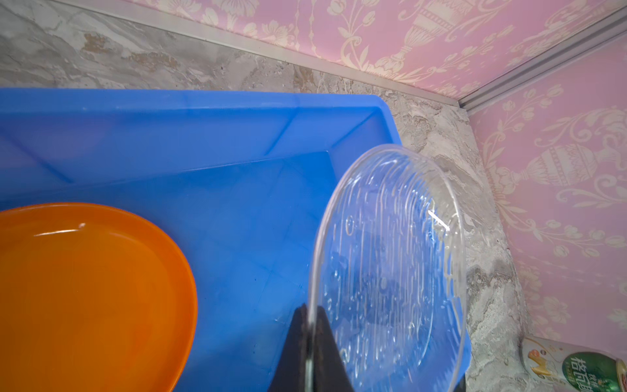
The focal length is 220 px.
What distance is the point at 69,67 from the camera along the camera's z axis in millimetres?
182

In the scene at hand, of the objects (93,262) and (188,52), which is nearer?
(93,262)

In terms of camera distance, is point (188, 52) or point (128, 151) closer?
point (128, 151)

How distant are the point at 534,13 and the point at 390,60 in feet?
0.741

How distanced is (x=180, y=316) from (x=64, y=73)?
20.6cm

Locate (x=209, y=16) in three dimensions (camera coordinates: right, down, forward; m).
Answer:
(-0.122, -0.197, 0.263)

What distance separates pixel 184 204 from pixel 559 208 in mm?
695

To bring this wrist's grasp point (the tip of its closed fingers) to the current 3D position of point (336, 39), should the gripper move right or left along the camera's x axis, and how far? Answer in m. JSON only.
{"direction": "right", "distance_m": 0.038}

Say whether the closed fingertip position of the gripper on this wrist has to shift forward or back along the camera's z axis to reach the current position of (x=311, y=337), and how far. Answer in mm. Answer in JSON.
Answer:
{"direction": "back", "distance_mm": 19}

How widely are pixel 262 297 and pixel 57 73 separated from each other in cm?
24.4

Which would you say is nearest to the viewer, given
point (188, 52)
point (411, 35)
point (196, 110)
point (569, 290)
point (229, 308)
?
point (196, 110)

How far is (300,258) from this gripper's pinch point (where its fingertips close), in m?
0.142

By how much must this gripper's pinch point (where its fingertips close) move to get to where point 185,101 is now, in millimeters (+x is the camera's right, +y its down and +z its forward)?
(-71, -99, 32)

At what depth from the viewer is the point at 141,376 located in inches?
5.79

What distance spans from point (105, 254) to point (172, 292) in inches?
2.01

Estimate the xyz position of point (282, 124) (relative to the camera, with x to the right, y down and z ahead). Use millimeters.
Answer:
(-24, -53, 183)

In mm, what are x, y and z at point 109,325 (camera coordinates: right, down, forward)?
(-136, 84, 148)

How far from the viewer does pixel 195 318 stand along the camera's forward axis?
16.2 centimetres

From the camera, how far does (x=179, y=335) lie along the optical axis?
0.517ft

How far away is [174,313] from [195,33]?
0.274m

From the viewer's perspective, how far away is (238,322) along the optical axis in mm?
194

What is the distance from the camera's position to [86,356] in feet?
0.458

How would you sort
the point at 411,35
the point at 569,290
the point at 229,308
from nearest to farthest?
the point at 229,308
the point at 411,35
the point at 569,290

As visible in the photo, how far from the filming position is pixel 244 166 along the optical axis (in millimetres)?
229

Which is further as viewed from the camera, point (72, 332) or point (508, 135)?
point (508, 135)

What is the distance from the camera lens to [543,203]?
0.485 m

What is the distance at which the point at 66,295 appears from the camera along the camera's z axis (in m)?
0.141
